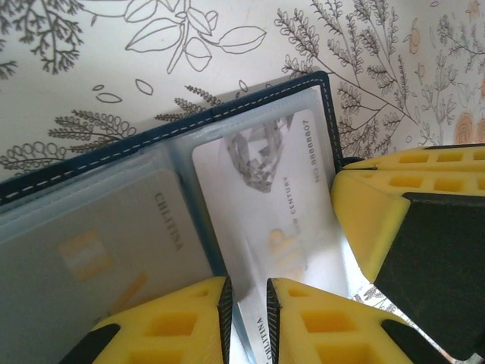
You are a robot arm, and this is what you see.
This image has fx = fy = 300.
What's the length of the vector from the point at [465, 211] to the grey card at [98, 242]? (Unit: cm) Answer in JSON.
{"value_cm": 9.5}
What distance is the card holder at [227, 106] from the camera at? (Unit: cm) Answer in JSON.
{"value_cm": 9.9}
Find the real distance, not the image one, between the point at [238, 349] and the card holder at [227, 106]. (Unit: cm) Answer in JSON.
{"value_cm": 8.4}
Going by depth from the camera, is the grey card at [98, 242] the nearer one relative to the point at [238, 349]? Answer in JSON.
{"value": true}
Say which is more distant from the camera: the point at [159, 206] or the point at [366, 27]. Answer in JSON.
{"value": "point at [366, 27]"}
Range to the point at [117, 151]? (Unit: cm) Answer in JSON.
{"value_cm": 7.9}
Between the point at [159, 206] and the point at [117, 151], what's the distance? (Unit: cm) Answer in JSON.
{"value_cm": 1.8}
How far is the point at [145, 30] from where the picture was taken? (Unit: cm) Answer in JSON.
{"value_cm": 8.1}
